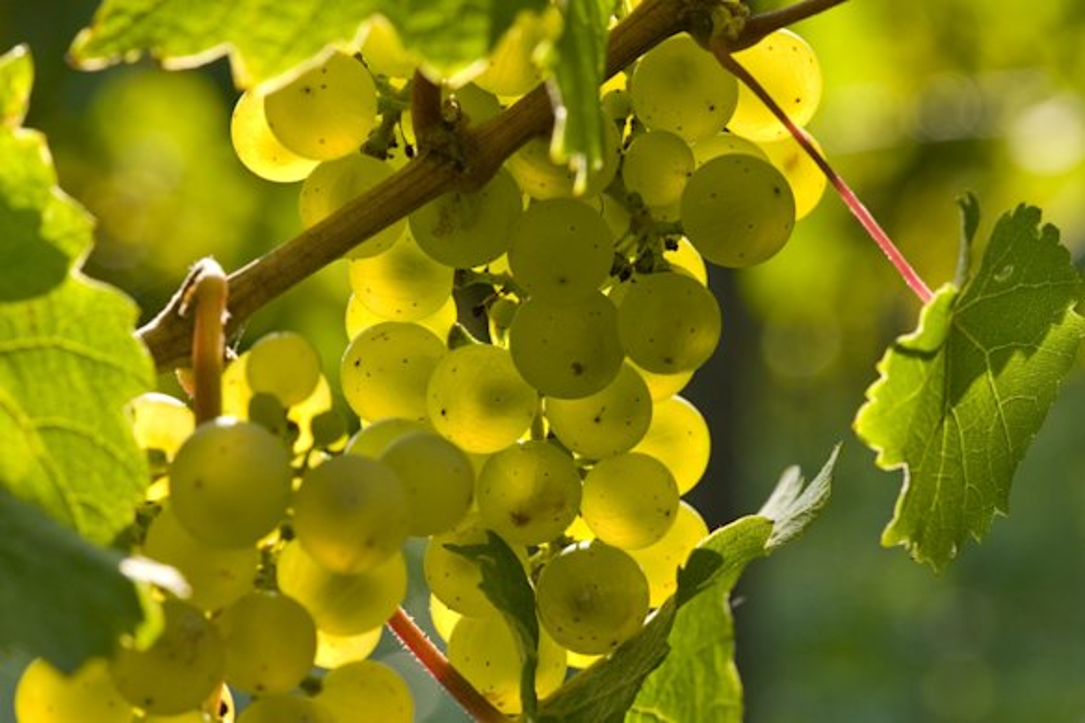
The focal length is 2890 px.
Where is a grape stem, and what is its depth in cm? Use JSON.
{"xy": [829, 173], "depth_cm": 36.8}
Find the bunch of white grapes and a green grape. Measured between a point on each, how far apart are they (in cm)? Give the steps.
Bunch of white grapes: pixel (463, 396), depth ≈ 35.2 cm
Green grape: pixel (342, 591), depth ≈ 32.5 cm
Gap in the image plane ≈ 2.5 cm
Depth gap = 35.2 - 32.5 = 2.7 cm
Distance = sqrt(gap in the image plane^2 + depth gap^2) = sqrt(2.5^2 + 2.7^2) = 3.7 cm
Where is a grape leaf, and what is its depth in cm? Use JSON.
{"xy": [692, 627], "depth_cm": 34.5}
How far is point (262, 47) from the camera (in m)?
0.315
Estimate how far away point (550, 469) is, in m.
0.353
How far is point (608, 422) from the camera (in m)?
0.355
